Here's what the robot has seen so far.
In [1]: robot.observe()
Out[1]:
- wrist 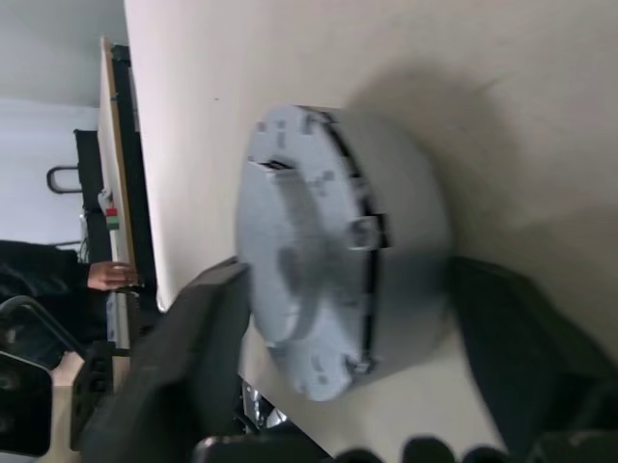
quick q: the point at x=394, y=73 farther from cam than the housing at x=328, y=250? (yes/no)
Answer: Yes
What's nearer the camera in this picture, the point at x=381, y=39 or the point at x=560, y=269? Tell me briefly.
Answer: The point at x=560, y=269 sits closer.
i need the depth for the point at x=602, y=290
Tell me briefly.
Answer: Close to 7.9 centimetres.
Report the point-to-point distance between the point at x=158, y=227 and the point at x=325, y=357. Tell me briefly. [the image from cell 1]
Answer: Roughly 55.4 centimetres in a straight line.
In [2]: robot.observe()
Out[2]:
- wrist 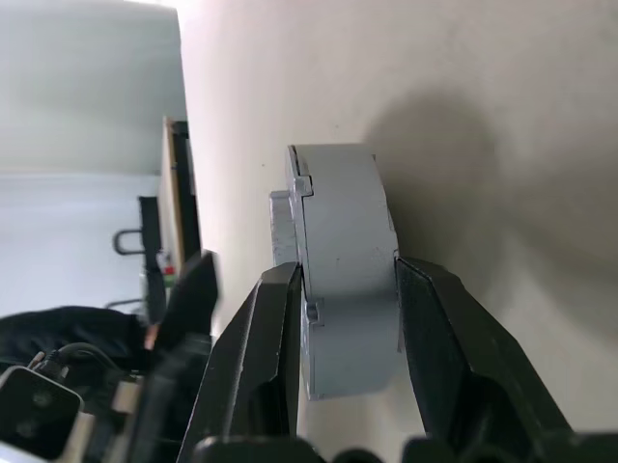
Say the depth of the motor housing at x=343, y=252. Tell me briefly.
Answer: It's about 9.5 centimetres away.
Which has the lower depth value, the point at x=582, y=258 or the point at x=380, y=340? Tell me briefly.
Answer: The point at x=582, y=258 is nearer.
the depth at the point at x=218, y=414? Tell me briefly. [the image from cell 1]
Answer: Roughly 7.2 centimetres from the viewpoint.
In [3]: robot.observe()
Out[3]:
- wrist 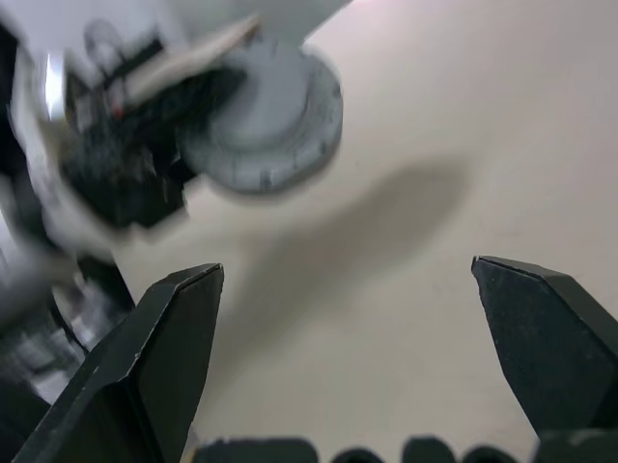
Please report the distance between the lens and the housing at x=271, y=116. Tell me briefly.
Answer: Depth: 16.8 centimetres.
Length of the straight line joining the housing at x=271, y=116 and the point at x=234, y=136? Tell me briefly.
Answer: About 1.8 centimetres, straight-line.
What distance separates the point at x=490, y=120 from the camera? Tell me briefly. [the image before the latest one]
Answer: Roughly 9.5 centimetres from the viewpoint.
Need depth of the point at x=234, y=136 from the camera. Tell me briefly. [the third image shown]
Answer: I'd estimate 17.0 centimetres.
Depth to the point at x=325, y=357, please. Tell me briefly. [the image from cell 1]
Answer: Looks like 10.4 centimetres.
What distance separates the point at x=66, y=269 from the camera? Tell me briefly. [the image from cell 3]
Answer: Around 21.5 centimetres.
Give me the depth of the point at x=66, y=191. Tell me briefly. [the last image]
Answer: 17.8 centimetres from the camera.
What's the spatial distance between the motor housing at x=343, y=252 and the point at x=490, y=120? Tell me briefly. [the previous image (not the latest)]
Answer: Looks like 5.0 centimetres.
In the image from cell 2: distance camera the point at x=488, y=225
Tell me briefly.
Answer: The depth is 10.0 centimetres.
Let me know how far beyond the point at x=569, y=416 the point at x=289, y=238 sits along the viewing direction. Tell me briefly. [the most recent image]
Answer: 22.0 centimetres, approximately.
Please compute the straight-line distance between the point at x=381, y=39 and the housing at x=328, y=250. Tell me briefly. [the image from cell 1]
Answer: I get 7.2 centimetres.
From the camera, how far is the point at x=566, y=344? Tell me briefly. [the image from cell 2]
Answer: That's 8.5 centimetres.
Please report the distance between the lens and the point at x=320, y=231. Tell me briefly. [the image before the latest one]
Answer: It's about 9.5 centimetres away.
